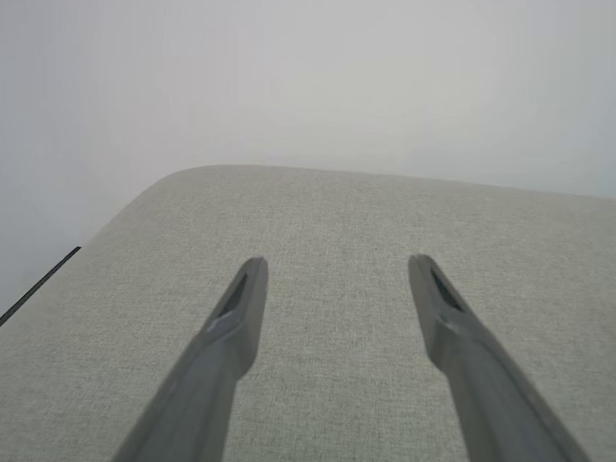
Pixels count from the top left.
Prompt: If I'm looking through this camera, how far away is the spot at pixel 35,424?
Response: ~0.214 metres.

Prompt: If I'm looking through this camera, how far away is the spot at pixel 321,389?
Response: ~0.218 metres.

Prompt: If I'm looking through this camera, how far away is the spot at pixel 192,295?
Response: ~0.290 metres.

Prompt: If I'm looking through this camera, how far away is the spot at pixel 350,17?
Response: ~0.504 metres.

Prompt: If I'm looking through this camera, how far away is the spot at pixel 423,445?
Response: ~0.193 metres.

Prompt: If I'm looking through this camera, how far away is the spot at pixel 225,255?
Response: ~0.329 metres.

